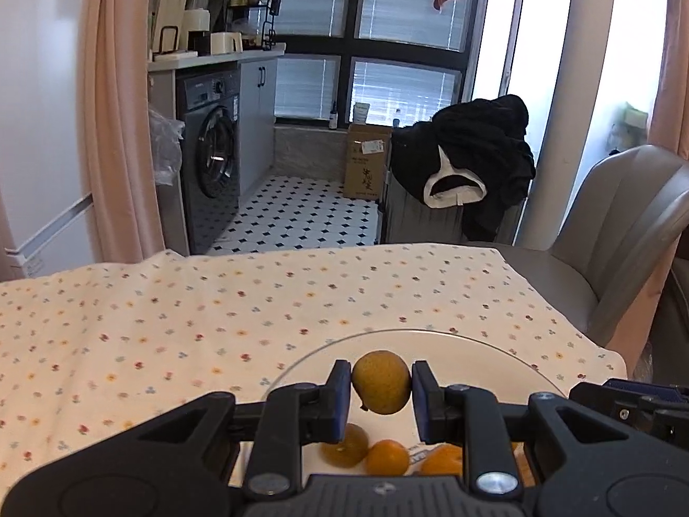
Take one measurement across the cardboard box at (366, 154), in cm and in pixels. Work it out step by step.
Real size ≈ 48.2 cm
Endpoints: (359, 199), (371, 124)
Size in the image = sqrt((371 - 359)^2 + (199 - 124)^2) = 76 px
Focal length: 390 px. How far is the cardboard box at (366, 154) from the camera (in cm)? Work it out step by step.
Depth = focal length * real size / size in the image = 390 * 48.2 / 76 = 247.3 cm
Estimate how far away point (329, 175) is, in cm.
260.8
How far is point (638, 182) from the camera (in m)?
0.859
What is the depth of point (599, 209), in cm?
99.3
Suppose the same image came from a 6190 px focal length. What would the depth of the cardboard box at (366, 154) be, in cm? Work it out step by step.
Depth = focal length * real size / size in the image = 6190 * 48.2 / 76 = 3925.8 cm
